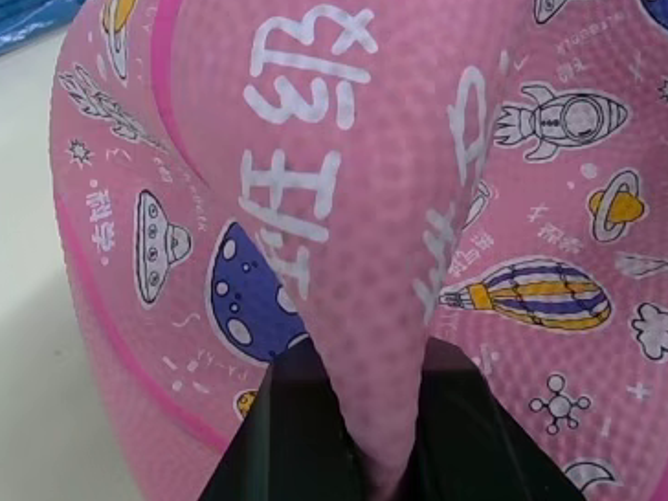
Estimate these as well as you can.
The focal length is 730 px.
Input: Need depth of point 186,384 from the camera.
Output: 4.5 inches.
Input: Need depth of point 178,294 from the camera.
Output: 4.6 inches.
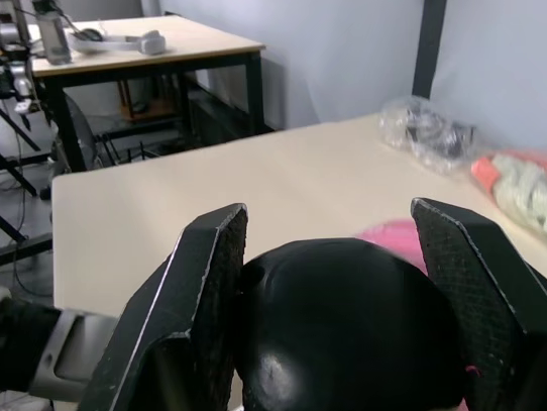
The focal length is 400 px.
Input: Need depth of point 409,123 from the camera.
Output: 30.1 inches.
Input: Need depth of point 304,291 from the camera.
Output: 2.9 inches.
